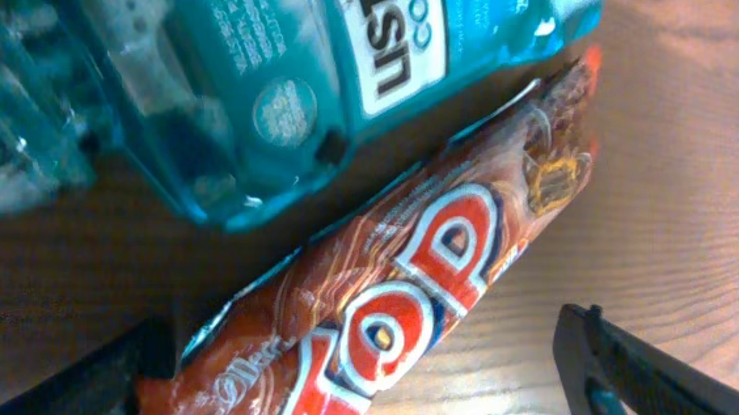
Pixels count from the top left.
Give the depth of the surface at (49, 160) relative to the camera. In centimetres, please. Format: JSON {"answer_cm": 5.8}
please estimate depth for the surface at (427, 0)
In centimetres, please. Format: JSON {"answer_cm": 8.2}
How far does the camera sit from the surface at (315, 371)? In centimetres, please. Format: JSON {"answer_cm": 9.3}
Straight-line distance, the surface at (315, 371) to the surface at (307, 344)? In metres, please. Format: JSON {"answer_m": 0.006}
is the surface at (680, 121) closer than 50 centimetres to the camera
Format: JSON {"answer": true}
